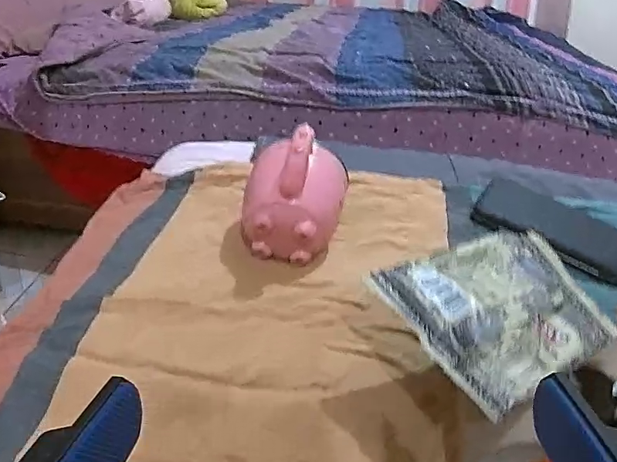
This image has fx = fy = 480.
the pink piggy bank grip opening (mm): 71
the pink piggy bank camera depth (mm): 319
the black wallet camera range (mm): 369
